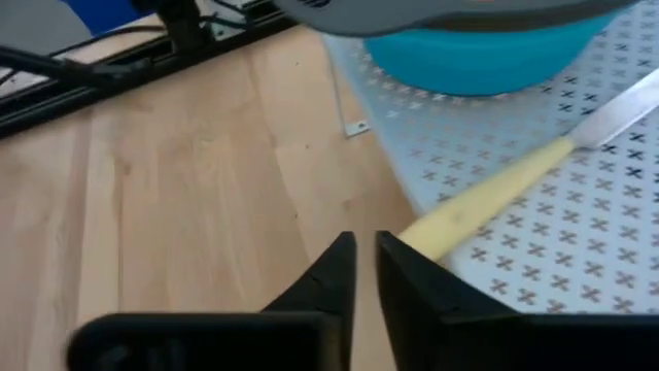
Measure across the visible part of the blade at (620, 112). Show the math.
Physical span ≈ 1.7 cm
Edges: (612, 100), (630, 126)
Span in the image = √((630 − 612)² + (126 − 100)²) = 32 px
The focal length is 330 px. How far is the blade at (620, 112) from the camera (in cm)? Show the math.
Depth = focal length × physical span ÷ span in the image = 330 × 1.7 ÷ 32 = 17.5 cm
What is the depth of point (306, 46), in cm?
45.9
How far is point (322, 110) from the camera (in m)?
0.396
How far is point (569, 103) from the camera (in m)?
0.183
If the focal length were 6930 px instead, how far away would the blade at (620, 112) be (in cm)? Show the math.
Depth = focal length × physical span ÷ span in the image = 6930 × 1.7 ÷ 32 = 368.2 cm
